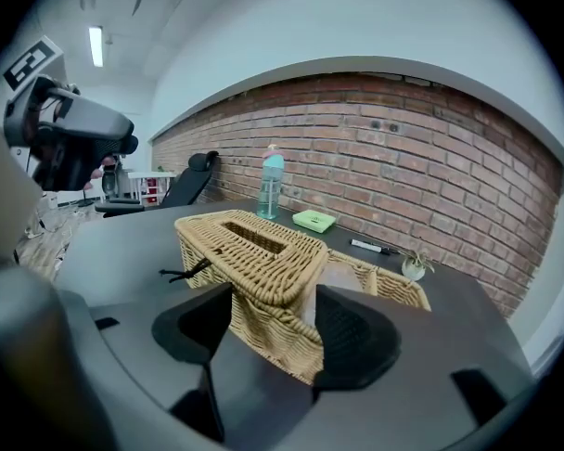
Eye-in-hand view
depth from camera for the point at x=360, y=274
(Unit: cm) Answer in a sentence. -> The depth of the point at x=360, y=274 is 16.8 cm.
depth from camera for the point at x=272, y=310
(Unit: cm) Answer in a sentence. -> The depth of the point at x=272, y=310 is 9.8 cm.
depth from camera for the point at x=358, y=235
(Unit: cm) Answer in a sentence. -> The depth of the point at x=358, y=235 is 54.1 cm.
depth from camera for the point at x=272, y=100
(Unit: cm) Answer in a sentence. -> The depth of the point at x=272, y=100 is 61.9 cm.
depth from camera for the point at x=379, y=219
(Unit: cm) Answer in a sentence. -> The depth of the point at x=379, y=219 is 50.3 cm.
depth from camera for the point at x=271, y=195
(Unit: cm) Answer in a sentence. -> The depth of the point at x=271, y=195 is 51.0 cm.
